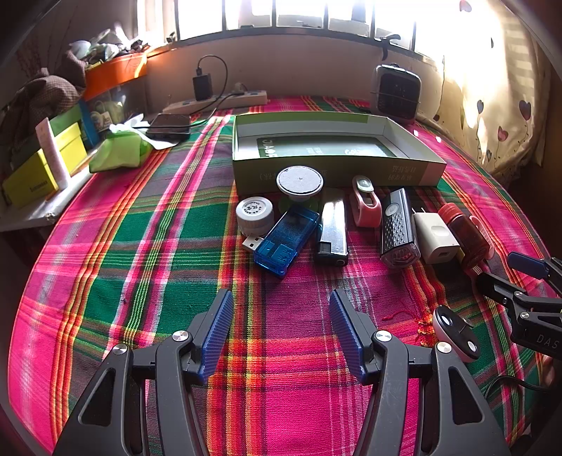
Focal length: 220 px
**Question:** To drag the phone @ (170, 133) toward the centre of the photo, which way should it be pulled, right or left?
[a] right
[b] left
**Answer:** a

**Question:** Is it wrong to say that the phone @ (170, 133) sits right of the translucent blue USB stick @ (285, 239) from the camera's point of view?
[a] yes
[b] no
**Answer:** a

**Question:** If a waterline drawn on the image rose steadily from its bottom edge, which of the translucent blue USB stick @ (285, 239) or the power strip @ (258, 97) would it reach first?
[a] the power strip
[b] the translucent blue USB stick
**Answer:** b

